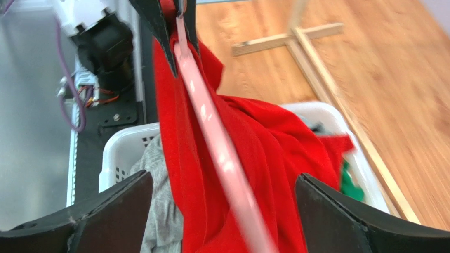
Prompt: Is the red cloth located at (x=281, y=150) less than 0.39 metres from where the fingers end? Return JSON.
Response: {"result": true}

